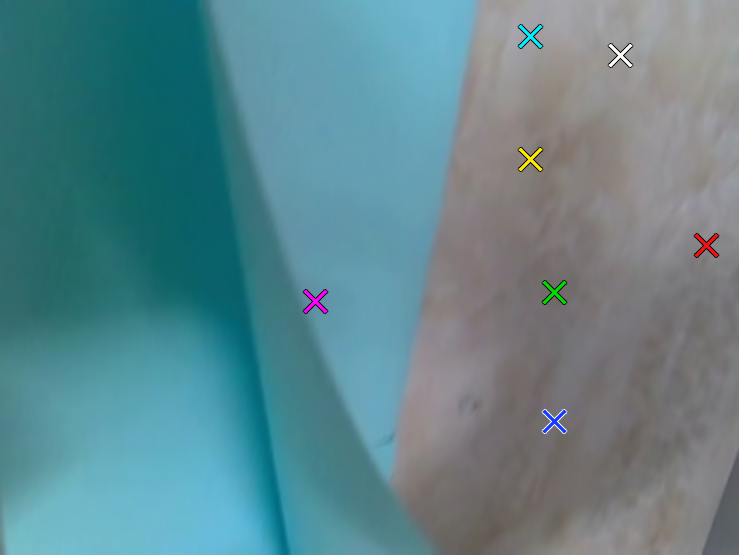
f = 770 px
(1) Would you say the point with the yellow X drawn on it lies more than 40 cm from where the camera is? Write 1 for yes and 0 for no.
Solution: 0
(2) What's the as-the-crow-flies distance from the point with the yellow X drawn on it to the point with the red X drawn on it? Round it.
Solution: My estimate is 19 cm.
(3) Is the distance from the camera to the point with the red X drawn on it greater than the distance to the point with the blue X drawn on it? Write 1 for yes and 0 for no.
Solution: 1
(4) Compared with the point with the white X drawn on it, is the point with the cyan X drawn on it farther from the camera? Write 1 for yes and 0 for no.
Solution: 0
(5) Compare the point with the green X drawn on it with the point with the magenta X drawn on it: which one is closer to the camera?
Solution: The point with the magenta X drawn on it is closer.
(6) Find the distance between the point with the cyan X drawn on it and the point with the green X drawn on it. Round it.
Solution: Somewhere around 8 cm.
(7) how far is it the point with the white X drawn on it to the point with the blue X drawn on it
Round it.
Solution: Roughly 12 cm in a straight line.
